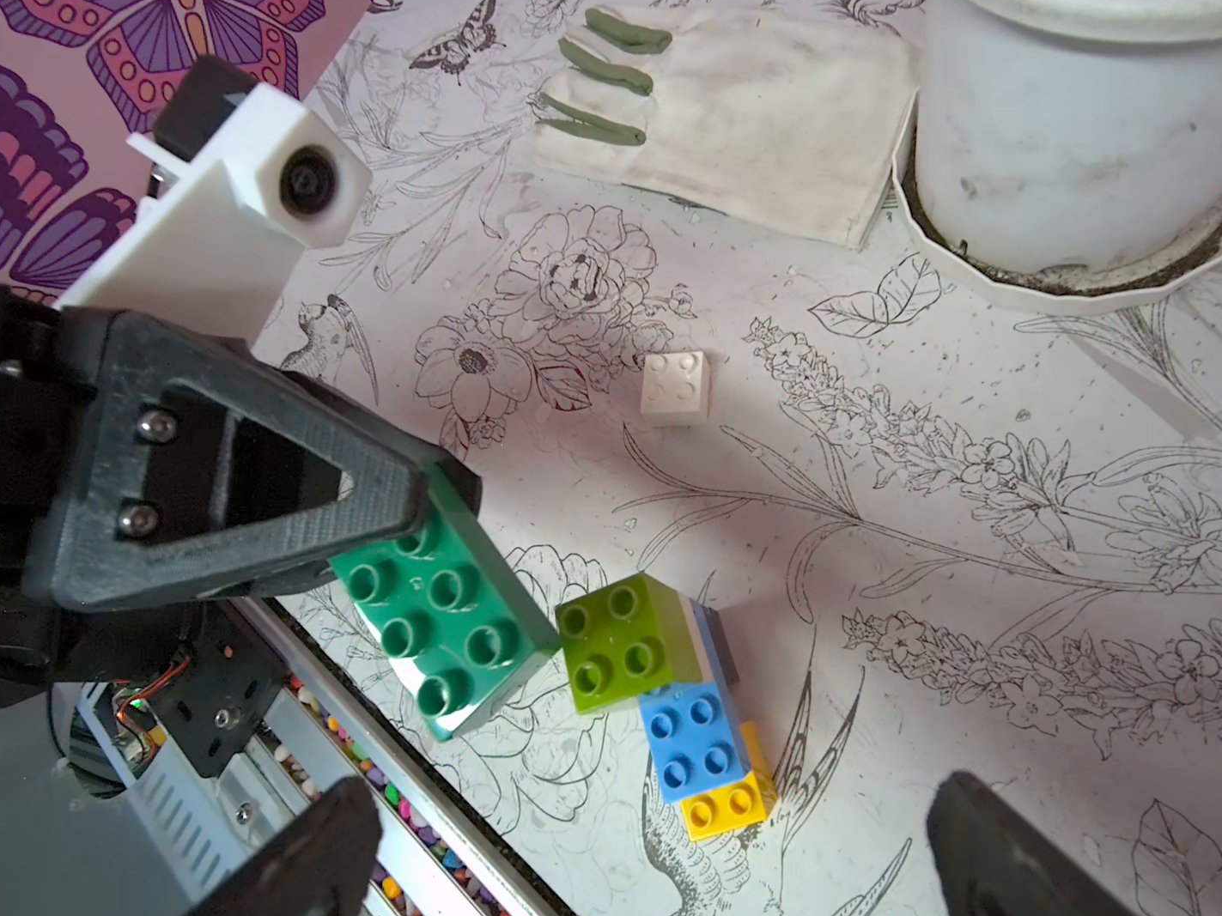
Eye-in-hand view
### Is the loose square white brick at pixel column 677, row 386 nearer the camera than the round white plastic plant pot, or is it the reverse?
the round white plastic plant pot

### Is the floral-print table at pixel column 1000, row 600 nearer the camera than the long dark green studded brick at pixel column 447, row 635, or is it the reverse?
the long dark green studded brick

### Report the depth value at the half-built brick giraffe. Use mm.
173 mm

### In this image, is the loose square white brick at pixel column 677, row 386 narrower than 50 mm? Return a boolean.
true

